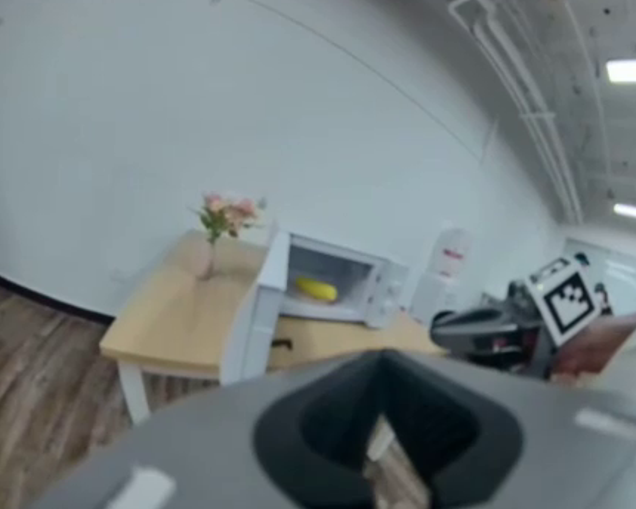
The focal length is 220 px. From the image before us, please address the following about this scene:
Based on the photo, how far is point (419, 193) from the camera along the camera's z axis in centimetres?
168.1

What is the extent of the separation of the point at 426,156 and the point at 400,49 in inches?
35.62

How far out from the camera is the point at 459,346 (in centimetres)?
23.1

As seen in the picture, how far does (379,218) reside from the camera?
5.303 ft

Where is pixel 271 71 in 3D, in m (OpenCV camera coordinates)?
(-0.325, -1.035, 1.087)

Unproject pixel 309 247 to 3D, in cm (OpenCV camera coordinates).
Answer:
(-2.3, -1.8, 61.9)

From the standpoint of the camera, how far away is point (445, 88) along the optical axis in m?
1.46

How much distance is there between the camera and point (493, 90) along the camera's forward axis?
1.65m

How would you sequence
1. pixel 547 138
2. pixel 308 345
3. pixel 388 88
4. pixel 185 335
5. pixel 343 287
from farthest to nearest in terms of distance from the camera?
pixel 547 138
pixel 388 88
pixel 343 287
pixel 308 345
pixel 185 335

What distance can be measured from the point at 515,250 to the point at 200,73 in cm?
424.1

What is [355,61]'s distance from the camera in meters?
1.20

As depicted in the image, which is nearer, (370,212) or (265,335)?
(265,335)

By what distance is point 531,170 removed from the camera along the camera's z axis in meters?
2.31

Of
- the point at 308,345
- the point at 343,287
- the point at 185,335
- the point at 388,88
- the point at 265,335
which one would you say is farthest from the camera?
the point at 388,88

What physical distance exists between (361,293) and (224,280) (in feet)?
1.55

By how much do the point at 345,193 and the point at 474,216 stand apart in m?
1.64

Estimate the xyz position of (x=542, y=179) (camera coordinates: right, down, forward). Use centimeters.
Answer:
(385.2, -132.4, 251.2)

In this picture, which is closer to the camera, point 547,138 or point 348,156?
point 348,156

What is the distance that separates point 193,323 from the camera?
510mm

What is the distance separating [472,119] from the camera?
5.454 feet

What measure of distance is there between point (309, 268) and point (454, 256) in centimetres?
150.6

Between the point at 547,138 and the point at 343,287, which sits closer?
the point at 343,287

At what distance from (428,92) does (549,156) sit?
6.844 ft
